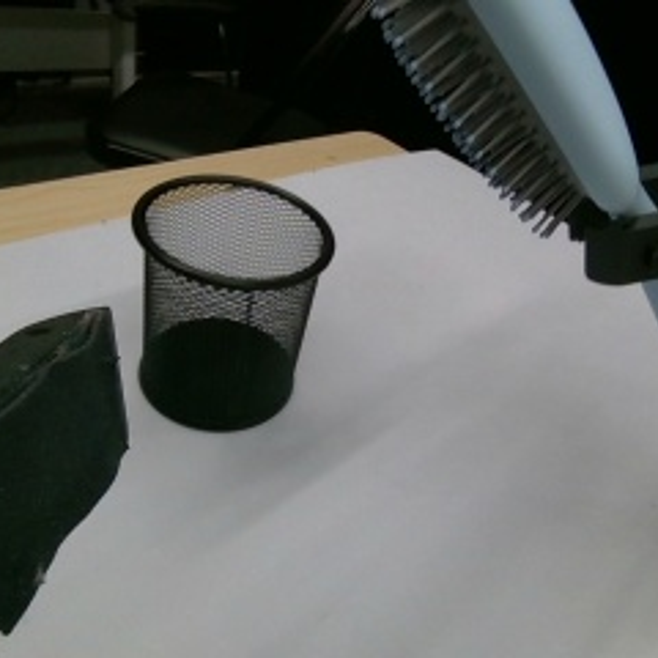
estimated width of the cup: 7.5 cm
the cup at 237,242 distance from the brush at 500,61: 19.4 cm
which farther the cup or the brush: the cup
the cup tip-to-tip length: 12.7 cm
